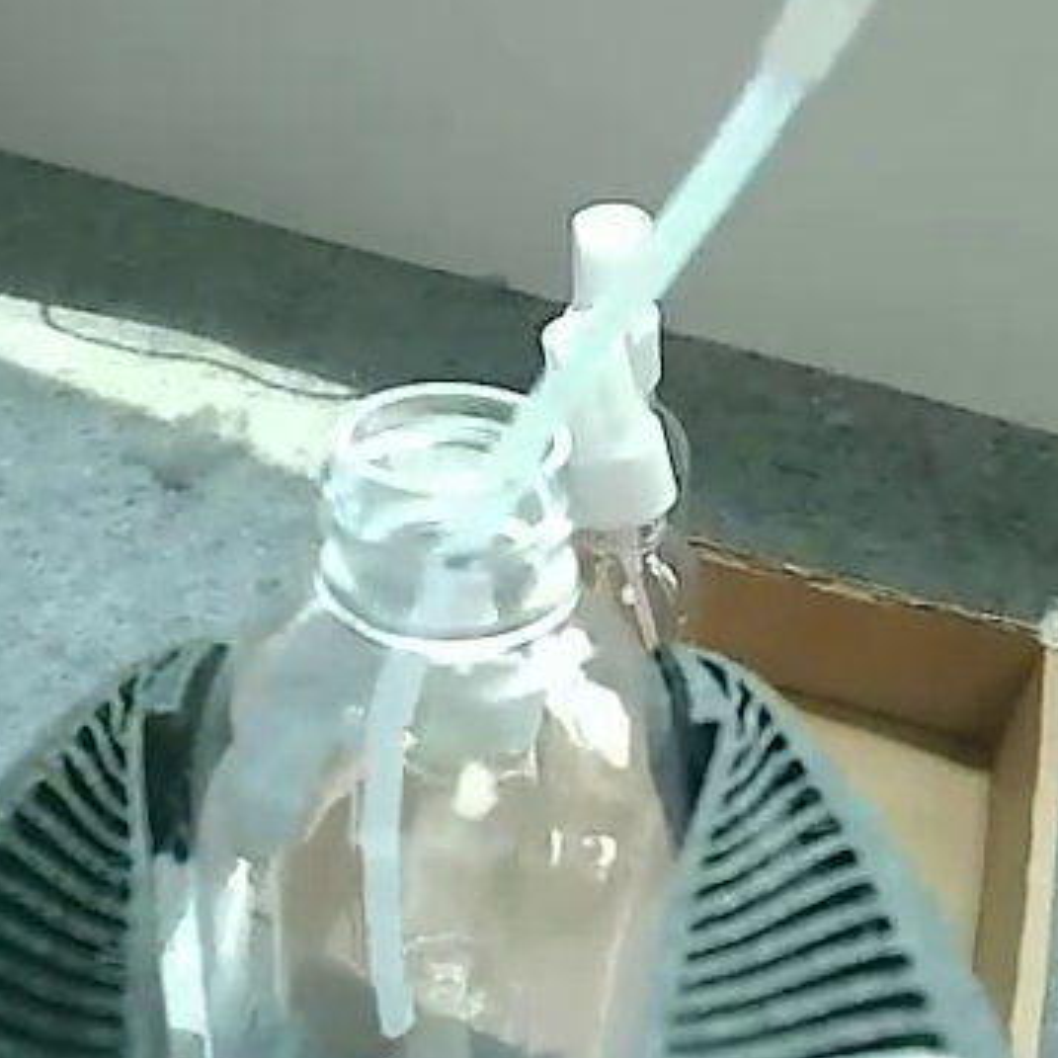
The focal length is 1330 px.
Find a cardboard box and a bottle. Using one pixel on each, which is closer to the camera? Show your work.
Cardboard box: at (935, 700), depth ≈ 35.9 cm
Bottle: at (440, 789), depth ≈ 10.3 cm
Compare the depths: 10.3 < 35.9
Closer to the camera: bottle
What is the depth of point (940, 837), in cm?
33.7
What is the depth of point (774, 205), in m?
0.496
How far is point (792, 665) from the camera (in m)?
0.373
